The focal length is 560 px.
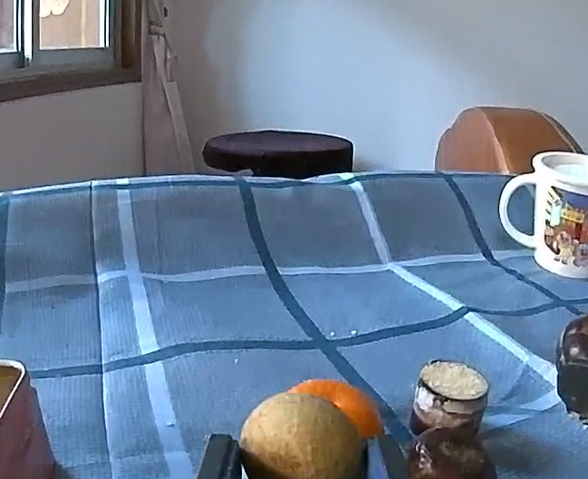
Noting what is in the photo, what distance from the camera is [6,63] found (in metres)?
1.616

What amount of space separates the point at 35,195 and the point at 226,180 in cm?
16.5

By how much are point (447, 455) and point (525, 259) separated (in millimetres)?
344

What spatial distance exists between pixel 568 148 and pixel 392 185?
1075 millimetres

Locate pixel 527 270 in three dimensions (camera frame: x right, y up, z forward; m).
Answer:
(0.209, -0.024, 0.469)

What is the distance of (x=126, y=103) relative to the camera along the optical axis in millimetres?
2312

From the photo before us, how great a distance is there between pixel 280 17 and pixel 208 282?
2.376 metres

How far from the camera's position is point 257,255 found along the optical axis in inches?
17.10

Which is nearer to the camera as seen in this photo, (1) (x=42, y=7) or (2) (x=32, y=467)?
(2) (x=32, y=467)

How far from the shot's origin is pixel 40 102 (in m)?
1.713

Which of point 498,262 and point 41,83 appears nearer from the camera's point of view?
point 498,262

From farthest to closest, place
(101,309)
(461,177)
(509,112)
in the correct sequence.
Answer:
(509,112) > (461,177) > (101,309)

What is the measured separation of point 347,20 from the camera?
244.9 centimetres

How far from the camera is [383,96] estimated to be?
253.0 centimetres

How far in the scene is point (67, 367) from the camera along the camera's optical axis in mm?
292

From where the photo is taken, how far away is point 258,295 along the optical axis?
38.7cm

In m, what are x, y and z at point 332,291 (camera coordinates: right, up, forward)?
(0.028, -0.038, 0.403)

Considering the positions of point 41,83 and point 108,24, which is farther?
point 108,24

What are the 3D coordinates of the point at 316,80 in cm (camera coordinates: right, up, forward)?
(10.6, 75.5, 256.8)

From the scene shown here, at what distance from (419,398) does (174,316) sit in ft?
0.549

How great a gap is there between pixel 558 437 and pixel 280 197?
309 millimetres

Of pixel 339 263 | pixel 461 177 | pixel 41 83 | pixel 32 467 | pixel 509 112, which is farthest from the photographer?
pixel 41 83

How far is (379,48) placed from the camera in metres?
2.462
